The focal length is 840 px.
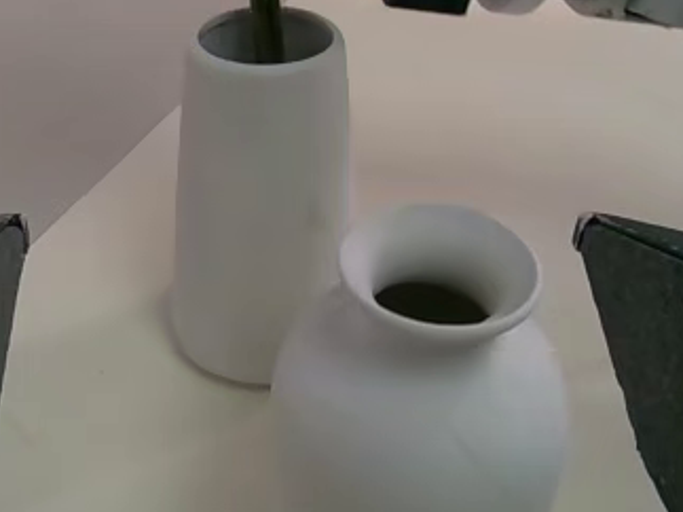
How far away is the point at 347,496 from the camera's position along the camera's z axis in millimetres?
210

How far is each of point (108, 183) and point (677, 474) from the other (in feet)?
1.343

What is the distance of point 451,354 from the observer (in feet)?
0.654

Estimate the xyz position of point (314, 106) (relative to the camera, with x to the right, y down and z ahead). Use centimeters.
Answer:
(-0.9, -5.0, 27.9)

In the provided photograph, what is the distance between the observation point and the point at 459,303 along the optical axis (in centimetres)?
22.6

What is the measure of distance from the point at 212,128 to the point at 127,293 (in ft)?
0.439

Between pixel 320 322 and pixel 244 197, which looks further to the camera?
pixel 244 197

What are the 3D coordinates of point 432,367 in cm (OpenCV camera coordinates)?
(2.0, 2.5, 19.9)

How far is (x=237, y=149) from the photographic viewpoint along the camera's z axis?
11.15 inches

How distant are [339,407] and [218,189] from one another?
0.118 m

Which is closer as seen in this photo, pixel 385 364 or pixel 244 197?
pixel 385 364

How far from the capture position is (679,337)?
8.8 centimetres

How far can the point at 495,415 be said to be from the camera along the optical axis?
0.203 meters

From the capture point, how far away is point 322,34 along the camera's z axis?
0.282m

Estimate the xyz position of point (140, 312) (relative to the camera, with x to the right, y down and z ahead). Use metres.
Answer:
(-0.092, 0.026, 0.377)

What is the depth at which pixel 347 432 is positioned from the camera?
20.4 cm

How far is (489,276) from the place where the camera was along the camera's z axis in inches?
8.63

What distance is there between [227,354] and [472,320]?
138 mm

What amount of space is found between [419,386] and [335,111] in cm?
12.3
